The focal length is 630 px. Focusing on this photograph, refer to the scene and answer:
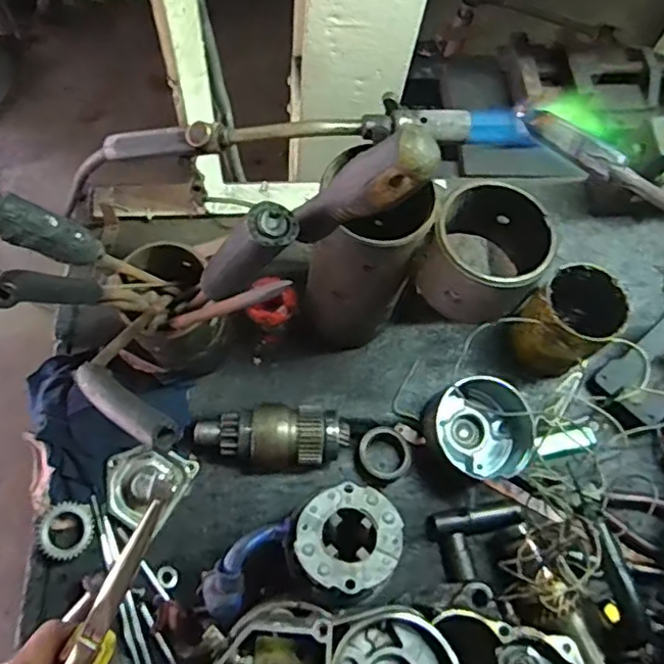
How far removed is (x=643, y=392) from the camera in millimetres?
651

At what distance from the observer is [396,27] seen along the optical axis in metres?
0.674

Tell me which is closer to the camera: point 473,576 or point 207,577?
point 207,577

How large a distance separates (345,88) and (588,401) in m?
0.447

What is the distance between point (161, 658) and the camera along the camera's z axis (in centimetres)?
57.6

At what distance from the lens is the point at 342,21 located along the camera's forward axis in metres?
0.661

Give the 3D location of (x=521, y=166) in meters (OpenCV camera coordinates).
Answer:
(0.305, -0.272, 1.019)

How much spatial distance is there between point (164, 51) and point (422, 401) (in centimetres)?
41.2

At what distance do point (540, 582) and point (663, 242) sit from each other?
16.26 inches

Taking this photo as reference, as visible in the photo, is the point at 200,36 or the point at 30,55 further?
the point at 30,55

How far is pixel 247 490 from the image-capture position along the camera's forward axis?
62.3 cm

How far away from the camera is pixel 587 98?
0.947 meters

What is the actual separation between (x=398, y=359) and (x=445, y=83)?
0.588m

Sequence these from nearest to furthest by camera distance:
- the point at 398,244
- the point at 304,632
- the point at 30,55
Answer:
the point at 304,632, the point at 398,244, the point at 30,55

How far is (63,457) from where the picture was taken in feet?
1.972

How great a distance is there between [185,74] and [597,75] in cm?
73.9

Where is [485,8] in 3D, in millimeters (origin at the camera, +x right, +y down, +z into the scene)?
(321, -678, 1270)

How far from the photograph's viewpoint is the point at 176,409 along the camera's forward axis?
633 mm

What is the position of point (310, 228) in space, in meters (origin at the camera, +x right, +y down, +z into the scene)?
(-0.013, -0.059, 0.351)

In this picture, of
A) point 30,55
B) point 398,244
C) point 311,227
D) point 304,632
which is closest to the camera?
point 311,227

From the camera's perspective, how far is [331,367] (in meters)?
0.670

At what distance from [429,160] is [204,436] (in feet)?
1.329

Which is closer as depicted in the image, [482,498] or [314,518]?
[314,518]
